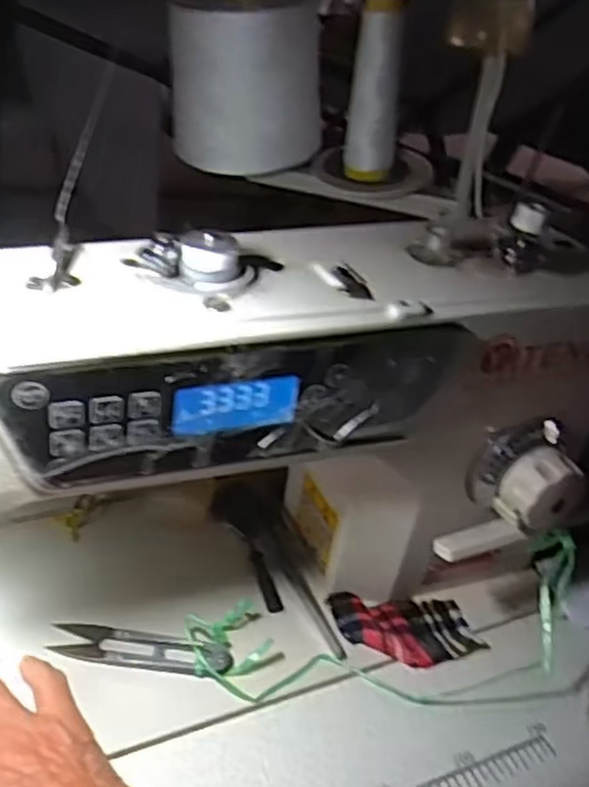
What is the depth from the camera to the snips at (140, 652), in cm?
42.1
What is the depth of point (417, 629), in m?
0.444
